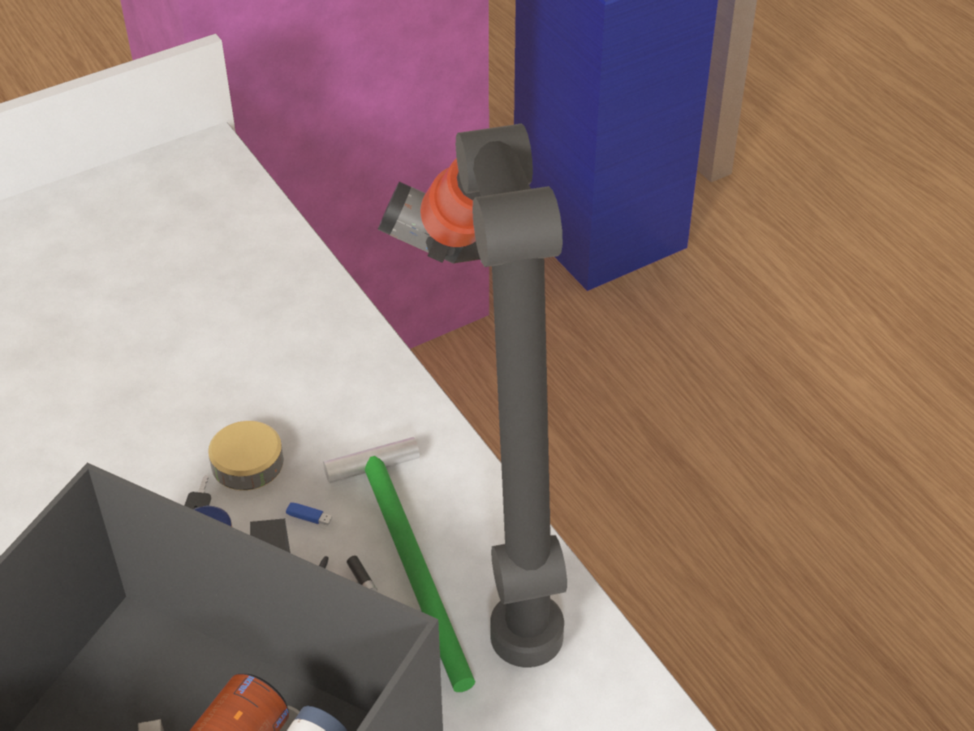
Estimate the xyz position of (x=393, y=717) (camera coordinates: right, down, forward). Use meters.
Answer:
(-0.084, 0.315, 1.357)

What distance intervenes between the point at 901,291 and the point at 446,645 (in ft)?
6.717

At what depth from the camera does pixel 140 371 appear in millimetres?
1899

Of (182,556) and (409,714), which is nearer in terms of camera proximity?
(409,714)

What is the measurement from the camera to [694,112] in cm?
314.6

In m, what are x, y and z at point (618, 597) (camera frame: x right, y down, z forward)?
(0.240, 0.424, 2.778)

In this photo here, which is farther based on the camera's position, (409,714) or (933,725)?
(933,725)

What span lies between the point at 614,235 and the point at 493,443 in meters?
0.555

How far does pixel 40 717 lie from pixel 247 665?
8.42 inches

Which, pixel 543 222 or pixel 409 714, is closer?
pixel 543 222

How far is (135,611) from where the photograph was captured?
1.646 m

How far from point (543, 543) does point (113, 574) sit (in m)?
0.474

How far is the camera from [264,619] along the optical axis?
1533mm

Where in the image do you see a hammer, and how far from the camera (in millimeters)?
(406, 543), 1680 millimeters

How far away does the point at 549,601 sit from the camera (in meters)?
1.574

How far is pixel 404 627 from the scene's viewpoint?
1.405 m

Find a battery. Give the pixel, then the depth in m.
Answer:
(360, 573), 1.667 m

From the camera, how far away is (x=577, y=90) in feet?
9.934

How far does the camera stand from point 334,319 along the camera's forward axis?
196.3 centimetres
